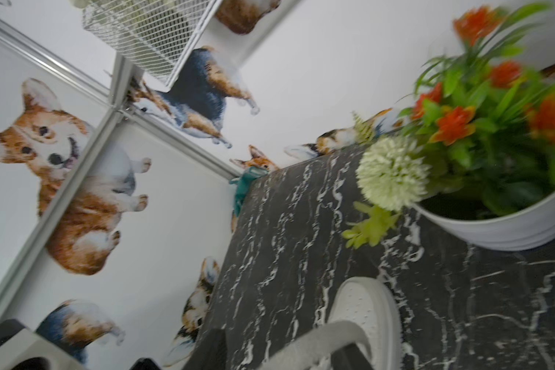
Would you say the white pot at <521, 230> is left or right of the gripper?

right

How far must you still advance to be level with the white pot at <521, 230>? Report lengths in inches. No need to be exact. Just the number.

4

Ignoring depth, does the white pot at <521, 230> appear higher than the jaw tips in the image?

yes

